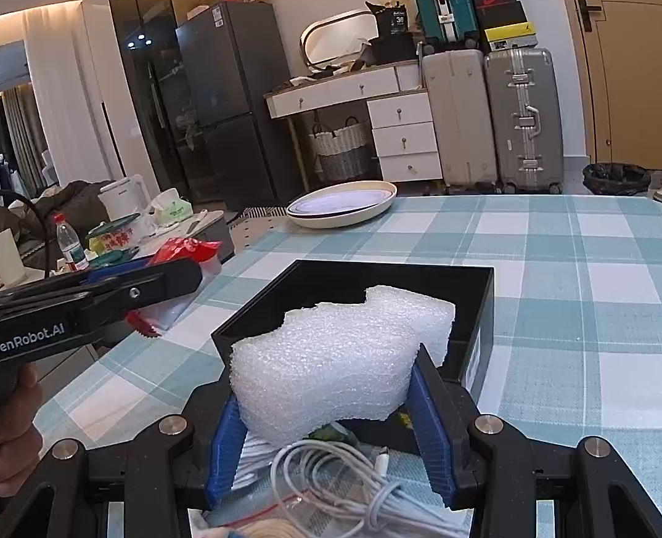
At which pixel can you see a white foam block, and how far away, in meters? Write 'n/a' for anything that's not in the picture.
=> (x=337, y=364), 0.10 m
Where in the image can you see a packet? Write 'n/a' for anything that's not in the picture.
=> (x=182, y=249)
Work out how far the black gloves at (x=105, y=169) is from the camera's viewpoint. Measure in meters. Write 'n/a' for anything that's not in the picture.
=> n/a
